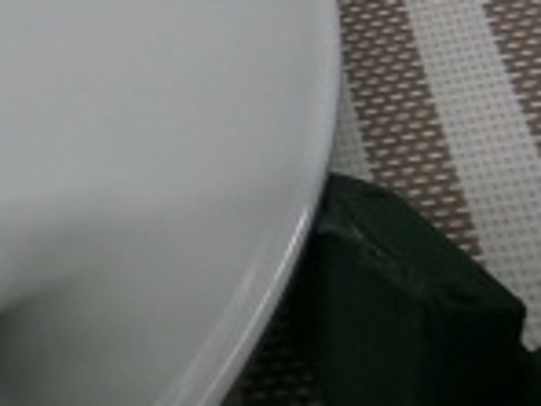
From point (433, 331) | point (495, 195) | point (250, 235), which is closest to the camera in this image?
point (433, 331)

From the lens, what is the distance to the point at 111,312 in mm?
92

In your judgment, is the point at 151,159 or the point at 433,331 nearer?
the point at 433,331

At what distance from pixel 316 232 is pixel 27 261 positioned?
35mm

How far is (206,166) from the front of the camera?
99 mm

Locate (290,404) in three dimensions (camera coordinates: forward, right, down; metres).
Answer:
(0.104, 0.002, 0.025)

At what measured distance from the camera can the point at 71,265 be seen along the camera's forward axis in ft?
0.310

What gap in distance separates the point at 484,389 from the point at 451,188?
5.5 cm

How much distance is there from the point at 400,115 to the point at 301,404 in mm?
49

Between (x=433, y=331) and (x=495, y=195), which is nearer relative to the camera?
(x=433, y=331)

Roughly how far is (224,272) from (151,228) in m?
0.011

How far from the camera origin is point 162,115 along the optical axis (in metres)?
0.106

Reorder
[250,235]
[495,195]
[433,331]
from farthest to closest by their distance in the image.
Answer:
[495,195]
[250,235]
[433,331]

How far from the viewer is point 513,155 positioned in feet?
0.416

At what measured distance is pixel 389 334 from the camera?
0.250 feet

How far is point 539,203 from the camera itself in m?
0.123

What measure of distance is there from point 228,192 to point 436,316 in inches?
1.29

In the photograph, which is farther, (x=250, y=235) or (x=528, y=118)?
(x=528, y=118)

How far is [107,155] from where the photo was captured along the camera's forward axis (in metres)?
0.104

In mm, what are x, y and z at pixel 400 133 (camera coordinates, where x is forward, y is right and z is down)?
(130, 19, -11)

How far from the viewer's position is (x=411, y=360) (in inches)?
2.91

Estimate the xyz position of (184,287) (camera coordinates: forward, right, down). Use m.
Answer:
(0.093, -0.010, 0.010)
